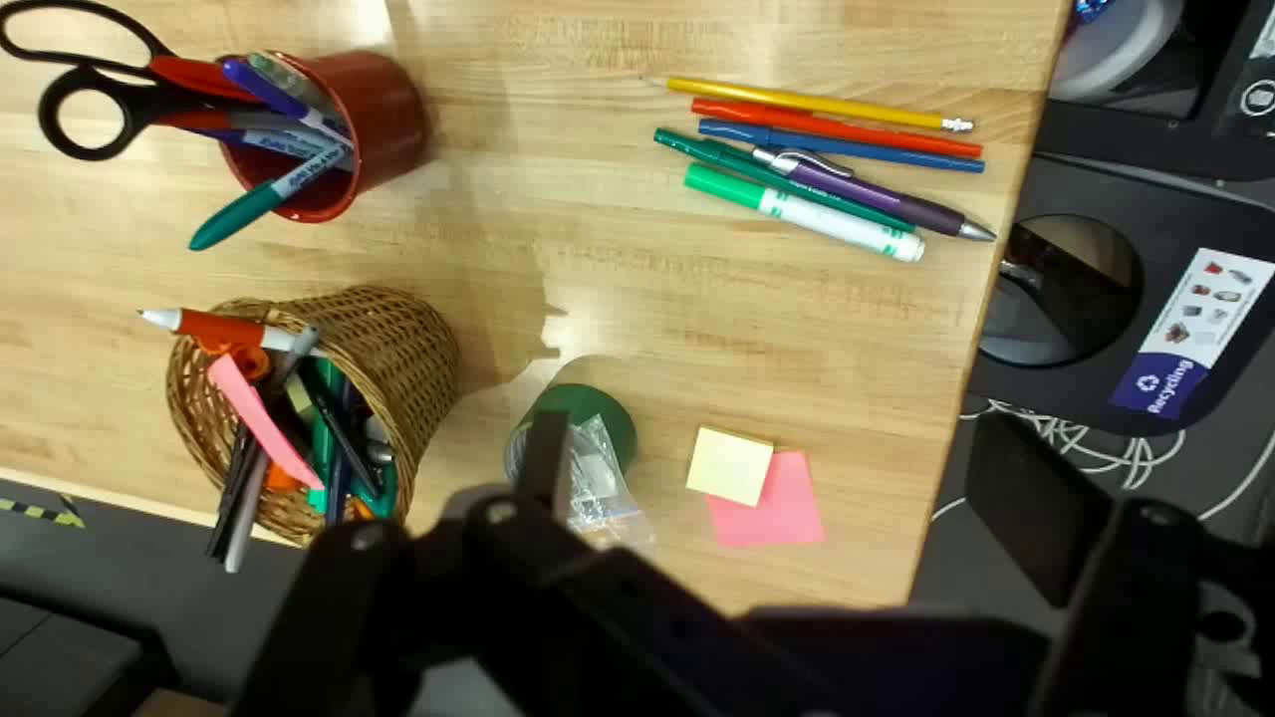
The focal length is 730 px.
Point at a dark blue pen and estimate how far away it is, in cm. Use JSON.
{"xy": [732, 130], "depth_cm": 39.9}
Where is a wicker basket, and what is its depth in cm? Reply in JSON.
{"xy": [386, 340], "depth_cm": 45.5}
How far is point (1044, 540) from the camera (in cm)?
13.2
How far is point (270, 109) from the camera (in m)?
0.41
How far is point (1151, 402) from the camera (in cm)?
95.3
